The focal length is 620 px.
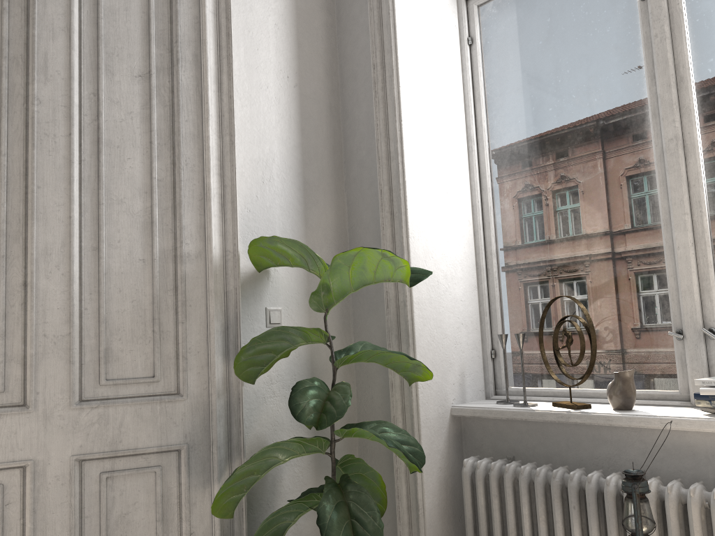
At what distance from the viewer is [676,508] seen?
6.12 ft

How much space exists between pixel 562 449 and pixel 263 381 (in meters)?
1.16

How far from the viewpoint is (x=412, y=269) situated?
6.76 feet

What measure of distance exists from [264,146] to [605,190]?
1.39 m

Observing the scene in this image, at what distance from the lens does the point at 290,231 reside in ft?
8.48

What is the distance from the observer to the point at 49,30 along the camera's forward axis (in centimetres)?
221

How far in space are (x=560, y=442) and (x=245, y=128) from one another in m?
1.72

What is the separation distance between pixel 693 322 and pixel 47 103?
2400 mm

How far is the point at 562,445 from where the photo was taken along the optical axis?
2.32m

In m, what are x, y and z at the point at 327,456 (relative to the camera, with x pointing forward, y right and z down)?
(2.58, -0.13, 0.77)

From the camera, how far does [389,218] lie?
2603 mm

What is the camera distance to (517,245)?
2.76 meters

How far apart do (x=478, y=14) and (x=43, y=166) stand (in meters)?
2.05

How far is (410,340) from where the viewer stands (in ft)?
8.22

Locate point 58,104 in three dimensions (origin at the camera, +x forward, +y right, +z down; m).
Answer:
(2.19, -1.06, -0.60)

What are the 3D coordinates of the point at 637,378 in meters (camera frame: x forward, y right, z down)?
(2.36, 1.07, 0.40)

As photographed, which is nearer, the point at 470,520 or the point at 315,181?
the point at 470,520

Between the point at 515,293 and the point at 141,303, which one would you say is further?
the point at 515,293

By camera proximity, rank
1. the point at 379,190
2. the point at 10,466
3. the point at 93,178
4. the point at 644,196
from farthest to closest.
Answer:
the point at 379,190 → the point at 644,196 → the point at 93,178 → the point at 10,466

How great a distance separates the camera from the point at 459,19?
2986 mm

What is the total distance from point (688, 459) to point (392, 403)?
1068mm

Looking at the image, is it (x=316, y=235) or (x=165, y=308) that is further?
(x=316, y=235)

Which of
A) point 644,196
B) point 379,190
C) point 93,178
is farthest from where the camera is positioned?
point 379,190
